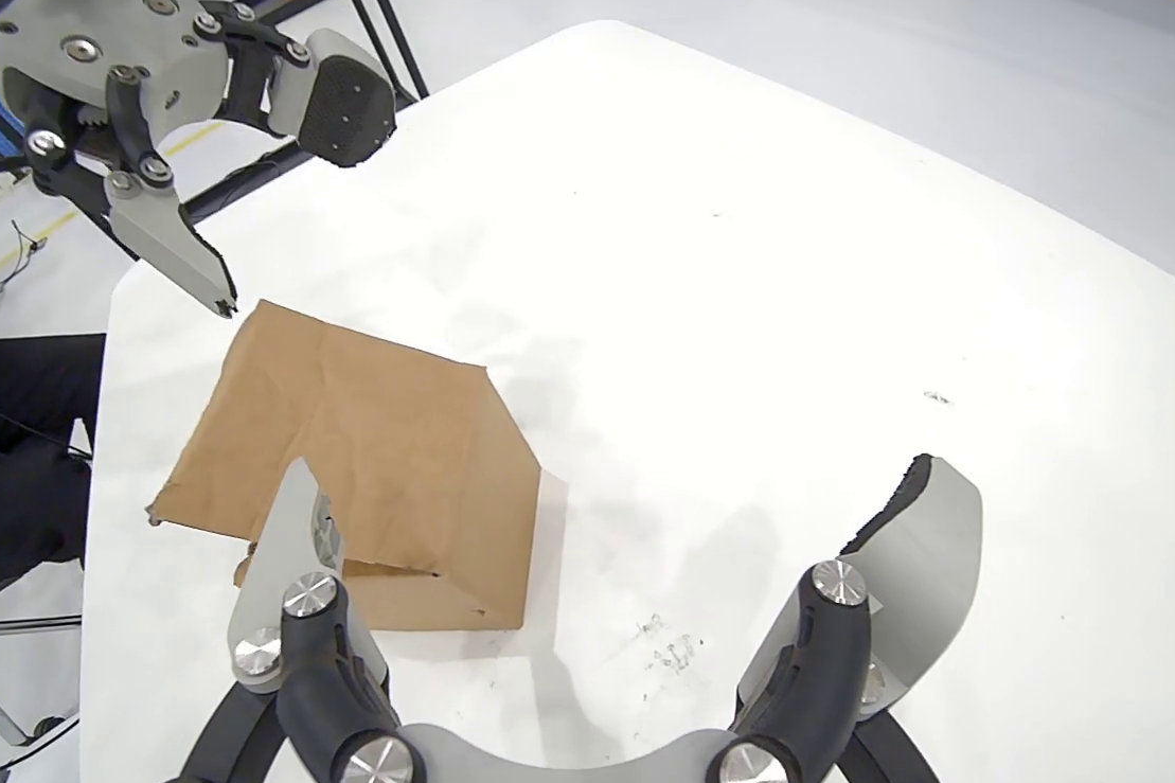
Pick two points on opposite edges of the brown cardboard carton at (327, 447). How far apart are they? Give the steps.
Physical size ≈ 13.1 cm
Endpoints: (214, 391), (531, 549)
Size in pixels = √((531 − 214)² + (549 − 391)²) = 354 px
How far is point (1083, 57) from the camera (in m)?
1.392
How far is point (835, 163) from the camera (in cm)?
32.7
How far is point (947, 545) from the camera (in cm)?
7.6
